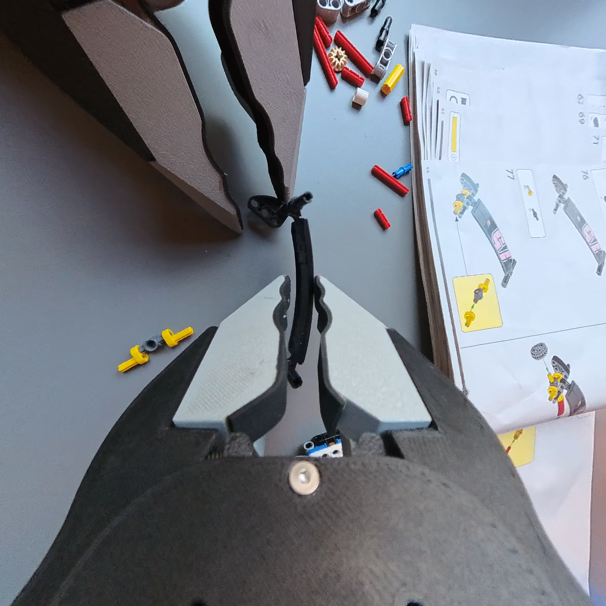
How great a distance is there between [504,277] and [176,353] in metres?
0.234

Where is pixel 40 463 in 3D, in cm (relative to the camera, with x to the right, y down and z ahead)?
(-15.7, 9.6, 15.3)

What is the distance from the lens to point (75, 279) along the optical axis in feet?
0.483

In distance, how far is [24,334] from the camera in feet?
0.473

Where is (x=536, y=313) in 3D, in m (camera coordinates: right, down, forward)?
(0.170, 0.007, 0.185)

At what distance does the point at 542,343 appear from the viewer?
0.183m

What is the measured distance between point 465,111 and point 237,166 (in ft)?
0.553

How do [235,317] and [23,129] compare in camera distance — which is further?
[23,129]

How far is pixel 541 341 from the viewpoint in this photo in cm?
18.3

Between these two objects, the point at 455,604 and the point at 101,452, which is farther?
the point at 101,452

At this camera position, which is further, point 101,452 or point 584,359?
point 584,359

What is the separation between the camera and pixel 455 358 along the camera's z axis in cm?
17.0

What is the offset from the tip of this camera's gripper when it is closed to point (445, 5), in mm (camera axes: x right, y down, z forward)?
(100, -194, 25)

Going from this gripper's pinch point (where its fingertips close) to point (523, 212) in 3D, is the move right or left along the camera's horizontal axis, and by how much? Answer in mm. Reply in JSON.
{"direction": "right", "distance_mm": 169}

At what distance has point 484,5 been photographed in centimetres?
18.4

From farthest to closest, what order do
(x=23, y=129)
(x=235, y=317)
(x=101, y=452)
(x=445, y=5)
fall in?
1. (x=445, y=5)
2. (x=23, y=129)
3. (x=235, y=317)
4. (x=101, y=452)

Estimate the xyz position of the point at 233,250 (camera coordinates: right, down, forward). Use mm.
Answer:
(-45, -34, 165)

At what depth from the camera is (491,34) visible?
0.616ft

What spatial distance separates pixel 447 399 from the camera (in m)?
0.070

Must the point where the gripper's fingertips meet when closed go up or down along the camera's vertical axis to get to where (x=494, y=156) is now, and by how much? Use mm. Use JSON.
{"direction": "up", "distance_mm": 97}

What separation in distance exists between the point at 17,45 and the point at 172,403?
4.09 inches

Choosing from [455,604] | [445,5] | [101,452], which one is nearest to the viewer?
[455,604]

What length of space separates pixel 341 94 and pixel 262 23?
97mm

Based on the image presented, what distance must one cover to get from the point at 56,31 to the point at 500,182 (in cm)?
24.9

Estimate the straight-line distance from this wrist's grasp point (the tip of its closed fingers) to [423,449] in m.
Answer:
0.109

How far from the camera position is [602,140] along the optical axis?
217 millimetres

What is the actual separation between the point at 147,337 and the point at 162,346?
0.40 inches
